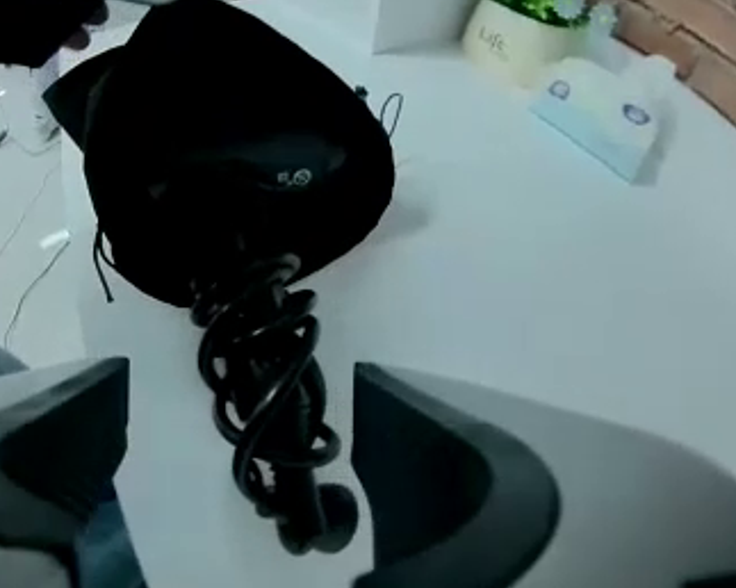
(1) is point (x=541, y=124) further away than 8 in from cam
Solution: Yes.
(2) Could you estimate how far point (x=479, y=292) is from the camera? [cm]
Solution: Roughly 24.3 cm.
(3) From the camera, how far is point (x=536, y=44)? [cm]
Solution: 33.2 cm from the camera.
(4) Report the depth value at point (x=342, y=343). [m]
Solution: Estimated at 0.212 m.
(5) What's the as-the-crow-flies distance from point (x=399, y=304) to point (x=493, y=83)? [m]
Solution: Somewhere around 0.306 m.
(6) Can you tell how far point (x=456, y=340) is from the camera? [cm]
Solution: Around 22.6 cm.
